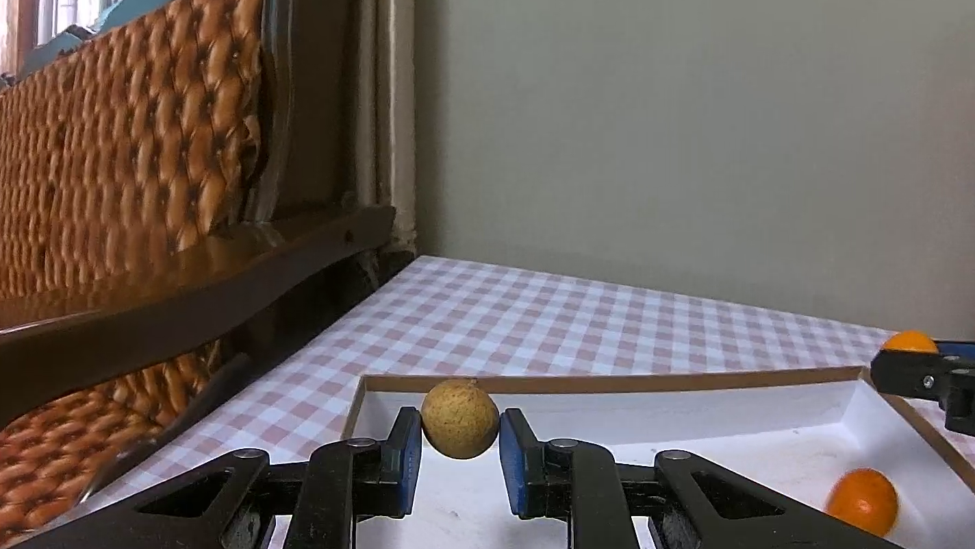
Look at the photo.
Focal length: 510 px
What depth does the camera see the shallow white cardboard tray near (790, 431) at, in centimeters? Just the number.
27.8
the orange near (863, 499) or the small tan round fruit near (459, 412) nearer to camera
small tan round fruit
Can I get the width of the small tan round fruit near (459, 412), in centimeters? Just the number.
2.1
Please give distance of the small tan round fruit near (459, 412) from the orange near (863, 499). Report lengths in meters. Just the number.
0.210
